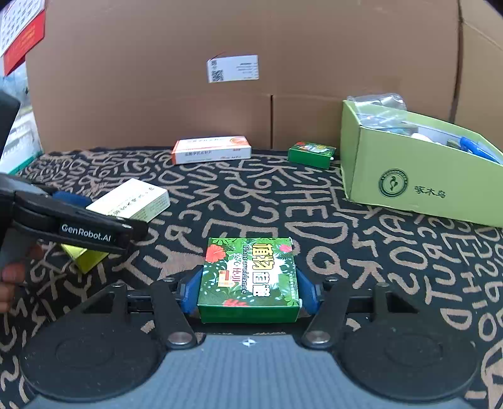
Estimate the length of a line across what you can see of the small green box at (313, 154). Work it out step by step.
True size ~ 6.4 cm
Edge pixels: (288, 149), (333, 159)
Size in pixels = sqrt((333 - 288)**2 + (159 - 149)**2) = 46 px
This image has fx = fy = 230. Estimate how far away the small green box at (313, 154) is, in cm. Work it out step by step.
Distance from the camera = focal length * true size / size in pixels = 230 * 6.4 / 46 = 32.0 cm
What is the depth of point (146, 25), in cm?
27.2
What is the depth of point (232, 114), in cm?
35.7
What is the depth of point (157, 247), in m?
0.189
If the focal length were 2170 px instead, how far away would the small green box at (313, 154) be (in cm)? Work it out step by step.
Distance from the camera = focal length * true size / size in pixels = 2170 * 6.4 / 46 = 301.9 cm
